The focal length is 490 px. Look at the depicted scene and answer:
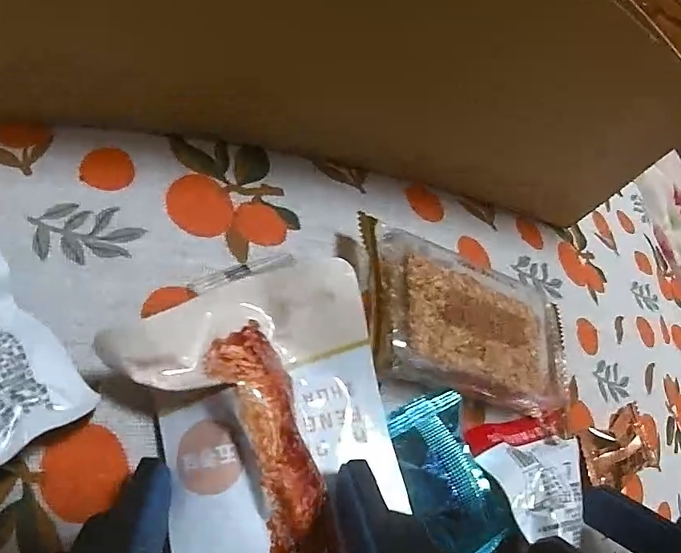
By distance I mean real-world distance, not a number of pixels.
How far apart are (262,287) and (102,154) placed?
0.283 ft

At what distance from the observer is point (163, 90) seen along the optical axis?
0.154 metres

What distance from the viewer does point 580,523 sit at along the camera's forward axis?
5.94 inches

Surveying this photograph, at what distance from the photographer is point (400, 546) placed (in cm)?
8.1

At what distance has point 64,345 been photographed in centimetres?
12.3

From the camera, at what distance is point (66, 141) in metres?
0.156

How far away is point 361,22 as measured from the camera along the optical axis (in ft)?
0.458

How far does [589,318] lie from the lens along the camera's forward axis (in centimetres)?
24.6

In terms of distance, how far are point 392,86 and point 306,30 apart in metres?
0.039

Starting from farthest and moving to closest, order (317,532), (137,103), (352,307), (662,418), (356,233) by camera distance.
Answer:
(662,418) > (356,233) > (137,103) > (352,307) > (317,532)

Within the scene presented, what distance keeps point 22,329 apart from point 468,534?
0.143 m

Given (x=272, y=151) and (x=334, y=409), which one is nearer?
(x=334, y=409)

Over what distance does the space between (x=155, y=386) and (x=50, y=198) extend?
0.082 m

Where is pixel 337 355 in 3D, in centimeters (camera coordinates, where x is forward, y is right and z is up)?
(13.1, -0.1, -2.1)

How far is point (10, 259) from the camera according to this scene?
0.415 feet

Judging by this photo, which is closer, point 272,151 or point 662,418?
point 272,151

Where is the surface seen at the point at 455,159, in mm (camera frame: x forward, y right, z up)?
(209, 51, 51)

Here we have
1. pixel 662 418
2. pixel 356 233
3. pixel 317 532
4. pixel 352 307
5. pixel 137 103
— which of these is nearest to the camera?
pixel 317 532

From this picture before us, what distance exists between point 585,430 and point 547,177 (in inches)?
4.68

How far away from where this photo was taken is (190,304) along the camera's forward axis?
0.116 metres

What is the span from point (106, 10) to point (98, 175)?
6.0 cm

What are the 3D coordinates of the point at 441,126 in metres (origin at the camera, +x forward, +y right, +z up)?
(0.189, 0.041, 0.060)

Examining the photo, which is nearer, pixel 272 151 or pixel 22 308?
pixel 22 308
